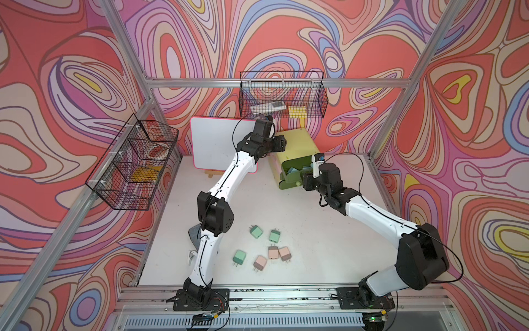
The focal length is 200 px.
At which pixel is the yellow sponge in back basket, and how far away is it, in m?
(301, 111), 0.927 m
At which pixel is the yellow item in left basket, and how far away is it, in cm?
(140, 173), 72.7 cm
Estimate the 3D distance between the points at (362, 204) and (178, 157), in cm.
105.4
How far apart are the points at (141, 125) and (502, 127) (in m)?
1.22
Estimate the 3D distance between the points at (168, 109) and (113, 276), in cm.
75.6
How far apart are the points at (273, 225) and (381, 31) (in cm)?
90.5
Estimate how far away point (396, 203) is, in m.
1.05
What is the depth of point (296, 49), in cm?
83.1
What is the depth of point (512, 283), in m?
0.55
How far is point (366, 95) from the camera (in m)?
0.98
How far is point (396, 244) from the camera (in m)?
0.48
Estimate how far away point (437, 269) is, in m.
0.45
